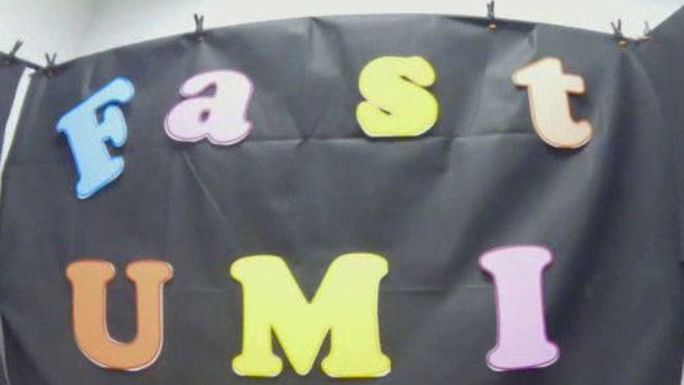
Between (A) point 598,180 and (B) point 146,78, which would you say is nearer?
(A) point 598,180

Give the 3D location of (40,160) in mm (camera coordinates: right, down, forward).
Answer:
(-1001, -173, 1137)

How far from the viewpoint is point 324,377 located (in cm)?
84.0

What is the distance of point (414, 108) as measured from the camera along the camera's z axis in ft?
3.483

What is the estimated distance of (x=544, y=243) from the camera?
0.852 meters

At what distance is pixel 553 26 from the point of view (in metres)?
1.077

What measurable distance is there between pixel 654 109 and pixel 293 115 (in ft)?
3.211

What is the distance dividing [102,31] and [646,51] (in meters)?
1.968

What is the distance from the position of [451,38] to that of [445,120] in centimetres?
33.4

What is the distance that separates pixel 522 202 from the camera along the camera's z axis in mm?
909

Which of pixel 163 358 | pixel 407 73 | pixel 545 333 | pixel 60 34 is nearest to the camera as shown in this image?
pixel 545 333

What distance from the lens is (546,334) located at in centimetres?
78.0

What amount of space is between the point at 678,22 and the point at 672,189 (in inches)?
20.44

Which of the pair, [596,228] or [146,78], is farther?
[146,78]

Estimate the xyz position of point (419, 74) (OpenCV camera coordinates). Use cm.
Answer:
(20.2, -37.0, 109.6)

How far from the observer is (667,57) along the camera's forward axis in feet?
2.679

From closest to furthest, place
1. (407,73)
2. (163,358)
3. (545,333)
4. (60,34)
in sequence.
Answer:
1. (545,333)
2. (163,358)
3. (407,73)
4. (60,34)

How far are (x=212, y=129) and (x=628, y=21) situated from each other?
4.588 ft

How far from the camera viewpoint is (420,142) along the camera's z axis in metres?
1.015

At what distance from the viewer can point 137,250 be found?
3.242 ft

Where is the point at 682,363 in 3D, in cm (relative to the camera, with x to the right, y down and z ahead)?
(79.4, 41.1, 66.0)

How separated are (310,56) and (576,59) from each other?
763 mm

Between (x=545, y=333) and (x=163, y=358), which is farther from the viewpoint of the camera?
(x=163, y=358)
